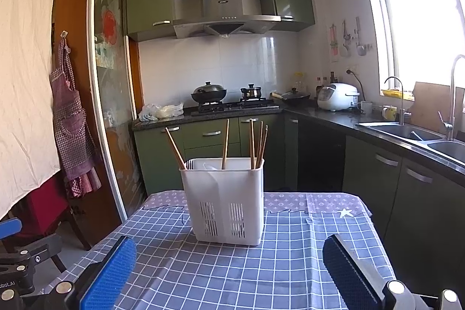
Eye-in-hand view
dist the wooden chopstick seen at 177,154 to the rice cooker seen at 335,97? Use a full sentence.
Answer:
The straight-line distance between the wooden chopstick seen at 177,154 and the rice cooker seen at 335,97 is 1490 millimetres.
How wide does the white utensil holder measure? Use a full sentence.
Answer:
To fit around the white utensil holder, the fingers should spread 138 millimetres.
Out of the rice cooker and the white utensil holder, which is closer in? Use a full sentence.
Answer:
Of the rice cooker and the white utensil holder, the one in front from the camera's view is the white utensil holder.
